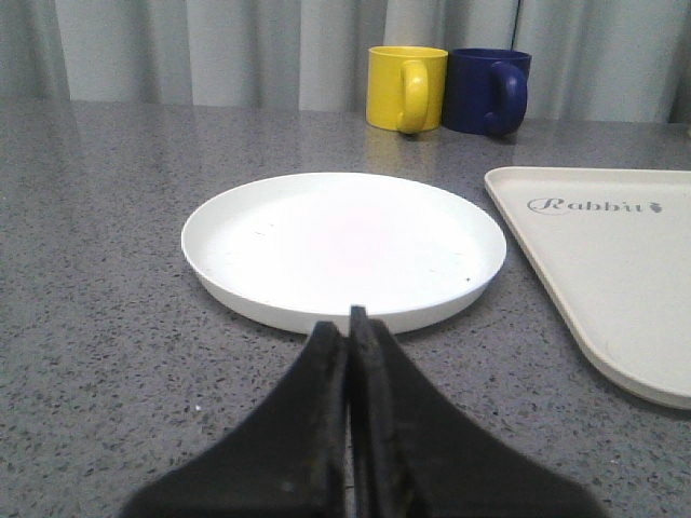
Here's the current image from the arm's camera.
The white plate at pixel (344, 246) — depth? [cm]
Approx. 32.9 centimetres
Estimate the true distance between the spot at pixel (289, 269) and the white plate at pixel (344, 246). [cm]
Approx. 4.4 centimetres
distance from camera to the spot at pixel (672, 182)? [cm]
Approx. 42.8 centimetres
